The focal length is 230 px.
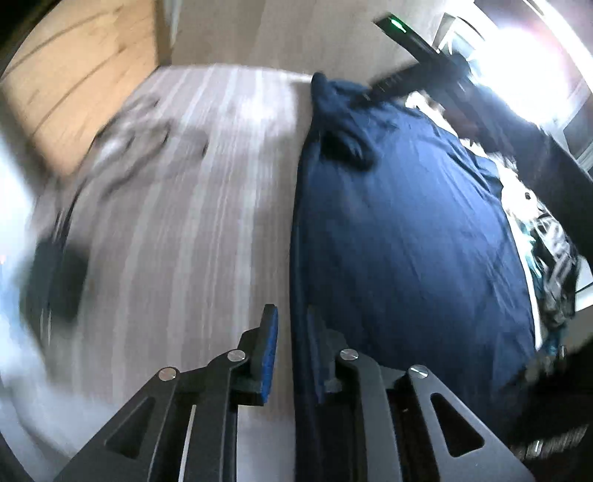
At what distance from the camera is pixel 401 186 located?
25.3 cm

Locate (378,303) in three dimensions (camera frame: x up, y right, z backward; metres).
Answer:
(-0.042, 0.069, -0.181)

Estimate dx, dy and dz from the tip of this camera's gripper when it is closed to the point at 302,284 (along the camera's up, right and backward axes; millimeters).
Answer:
(11, 6, -40)

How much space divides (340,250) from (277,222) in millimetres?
57

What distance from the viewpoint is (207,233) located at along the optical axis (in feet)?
0.553

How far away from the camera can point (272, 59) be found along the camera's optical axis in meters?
0.331

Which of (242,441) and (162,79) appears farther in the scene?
(162,79)

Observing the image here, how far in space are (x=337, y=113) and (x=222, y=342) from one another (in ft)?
1.065

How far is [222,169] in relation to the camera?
19.7 cm

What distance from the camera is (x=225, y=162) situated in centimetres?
20.1

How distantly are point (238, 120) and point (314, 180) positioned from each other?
12.2cm

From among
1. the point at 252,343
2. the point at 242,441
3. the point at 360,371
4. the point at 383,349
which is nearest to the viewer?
the point at 360,371

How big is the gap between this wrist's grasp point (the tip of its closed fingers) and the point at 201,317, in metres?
0.065

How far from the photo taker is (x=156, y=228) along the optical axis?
0.521 feet

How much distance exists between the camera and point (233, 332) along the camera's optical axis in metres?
0.144

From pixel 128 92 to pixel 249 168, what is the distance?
0.941 feet

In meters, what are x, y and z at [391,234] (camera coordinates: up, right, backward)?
(0.019, 0.096, -0.215)

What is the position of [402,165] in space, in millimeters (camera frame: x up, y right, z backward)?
(119, 147, -275)

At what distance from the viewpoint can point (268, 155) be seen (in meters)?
0.218

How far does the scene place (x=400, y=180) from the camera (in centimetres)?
25.7

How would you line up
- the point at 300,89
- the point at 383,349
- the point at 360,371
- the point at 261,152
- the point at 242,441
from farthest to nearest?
1. the point at 300,89
2. the point at 261,152
3. the point at 383,349
4. the point at 242,441
5. the point at 360,371

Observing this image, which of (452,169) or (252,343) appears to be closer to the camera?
(252,343)

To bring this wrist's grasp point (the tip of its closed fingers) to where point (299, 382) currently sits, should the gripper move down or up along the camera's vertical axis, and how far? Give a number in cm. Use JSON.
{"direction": "down", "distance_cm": 5.3}

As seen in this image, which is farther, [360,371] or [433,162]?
[433,162]

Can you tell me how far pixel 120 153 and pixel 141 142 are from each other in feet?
0.089

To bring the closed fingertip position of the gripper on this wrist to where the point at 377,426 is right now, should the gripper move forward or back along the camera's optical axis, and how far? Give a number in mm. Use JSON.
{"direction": "back", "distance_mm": 87}

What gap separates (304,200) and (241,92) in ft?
0.694
